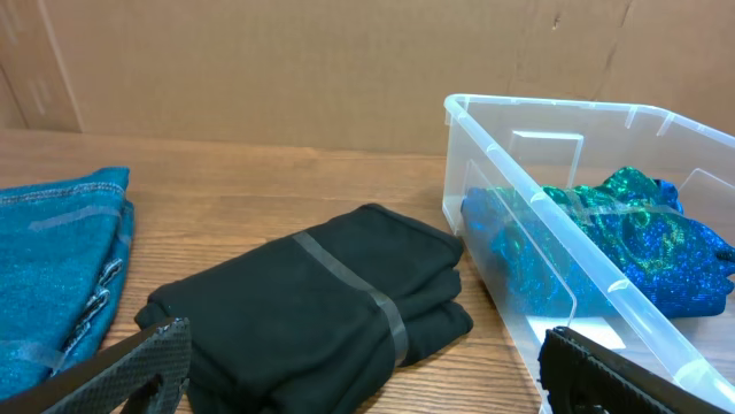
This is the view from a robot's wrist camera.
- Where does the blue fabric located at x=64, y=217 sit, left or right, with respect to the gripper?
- Left
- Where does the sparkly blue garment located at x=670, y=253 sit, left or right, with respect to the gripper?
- Right
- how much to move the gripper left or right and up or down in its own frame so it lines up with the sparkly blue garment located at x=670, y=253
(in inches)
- Right 10.2in, down 4.0in
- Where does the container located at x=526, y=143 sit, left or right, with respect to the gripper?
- Right
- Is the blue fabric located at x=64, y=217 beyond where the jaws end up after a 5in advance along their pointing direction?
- Yes
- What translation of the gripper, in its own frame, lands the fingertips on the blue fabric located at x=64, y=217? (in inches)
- Left 10.6in, down 3.1in, forward 8.6in
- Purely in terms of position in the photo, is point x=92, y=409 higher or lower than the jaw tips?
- Lower
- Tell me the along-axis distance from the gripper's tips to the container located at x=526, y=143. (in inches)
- 14.6in
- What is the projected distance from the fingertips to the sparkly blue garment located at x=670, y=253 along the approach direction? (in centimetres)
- 19.6cm
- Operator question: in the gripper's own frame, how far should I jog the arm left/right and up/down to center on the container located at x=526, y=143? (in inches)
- Right 7.5in, down 2.2in
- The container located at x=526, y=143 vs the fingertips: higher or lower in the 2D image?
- Higher
